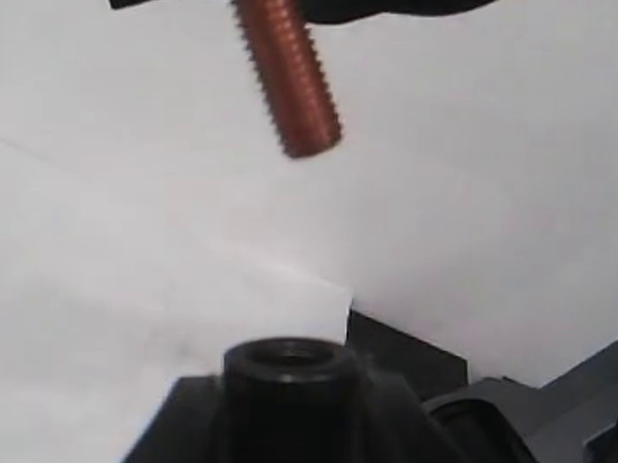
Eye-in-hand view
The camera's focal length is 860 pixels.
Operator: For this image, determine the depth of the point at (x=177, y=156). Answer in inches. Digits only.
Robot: 31.7
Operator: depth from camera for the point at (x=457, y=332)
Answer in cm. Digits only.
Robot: 85.5
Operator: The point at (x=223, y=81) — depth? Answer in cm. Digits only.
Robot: 75.9
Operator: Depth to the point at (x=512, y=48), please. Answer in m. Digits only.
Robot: 0.694
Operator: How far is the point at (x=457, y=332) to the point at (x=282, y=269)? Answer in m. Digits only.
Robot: 0.182
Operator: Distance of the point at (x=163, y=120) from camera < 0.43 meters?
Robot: No
